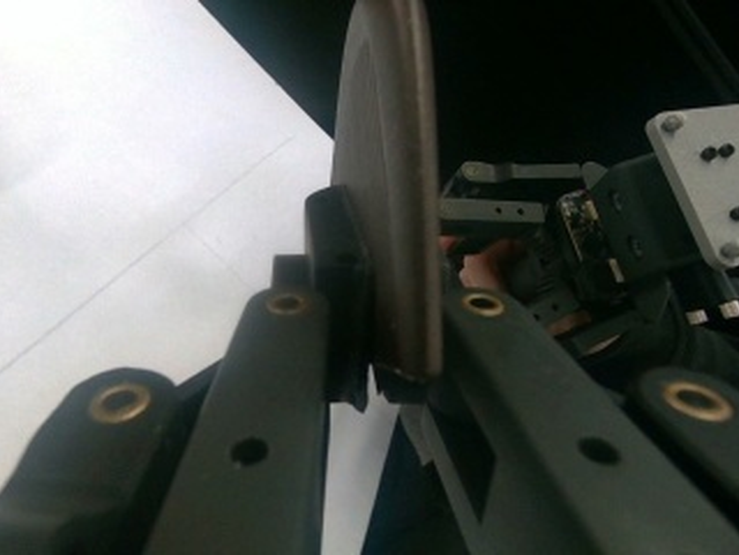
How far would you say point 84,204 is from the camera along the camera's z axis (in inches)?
10.48

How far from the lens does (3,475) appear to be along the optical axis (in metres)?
0.179

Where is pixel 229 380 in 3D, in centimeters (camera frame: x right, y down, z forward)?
(-1.8, 1.3, 6.4)

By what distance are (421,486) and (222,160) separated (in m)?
0.272

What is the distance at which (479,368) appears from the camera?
7.0 cm

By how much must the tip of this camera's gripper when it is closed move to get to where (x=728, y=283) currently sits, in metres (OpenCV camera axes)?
(0.140, 0.007, 0.093)

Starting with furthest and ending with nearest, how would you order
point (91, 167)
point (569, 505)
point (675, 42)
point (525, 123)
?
point (525, 123), point (675, 42), point (91, 167), point (569, 505)

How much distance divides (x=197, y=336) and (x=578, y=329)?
19.4 centimetres

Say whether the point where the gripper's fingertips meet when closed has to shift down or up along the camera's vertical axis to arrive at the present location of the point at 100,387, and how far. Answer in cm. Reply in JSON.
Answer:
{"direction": "down", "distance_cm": 1.9}

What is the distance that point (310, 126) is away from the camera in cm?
50.1

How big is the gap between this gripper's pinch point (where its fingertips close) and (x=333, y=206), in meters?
0.012

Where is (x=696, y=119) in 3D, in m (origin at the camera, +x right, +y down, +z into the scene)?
(0.117, -0.057, 0.190)

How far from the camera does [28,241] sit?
0.233 metres

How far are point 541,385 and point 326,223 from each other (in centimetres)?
5.4

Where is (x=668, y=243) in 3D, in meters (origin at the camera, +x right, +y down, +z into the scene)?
(0.112, -0.013, 0.199)

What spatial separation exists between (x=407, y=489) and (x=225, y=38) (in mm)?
427

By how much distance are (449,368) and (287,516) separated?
3.9 cm

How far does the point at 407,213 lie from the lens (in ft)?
0.239

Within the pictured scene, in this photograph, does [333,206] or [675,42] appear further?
[675,42]

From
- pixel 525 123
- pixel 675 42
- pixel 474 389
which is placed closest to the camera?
pixel 474 389

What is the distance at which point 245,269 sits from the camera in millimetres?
331

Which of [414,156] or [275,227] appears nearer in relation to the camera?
[414,156]

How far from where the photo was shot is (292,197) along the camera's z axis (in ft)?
1.358

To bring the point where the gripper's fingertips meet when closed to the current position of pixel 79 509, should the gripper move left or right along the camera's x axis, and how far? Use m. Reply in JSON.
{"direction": "left", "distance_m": 0.022}

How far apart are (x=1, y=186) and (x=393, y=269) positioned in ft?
0.829

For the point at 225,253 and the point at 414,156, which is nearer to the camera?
the point at 414,156

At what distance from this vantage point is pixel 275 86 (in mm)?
492
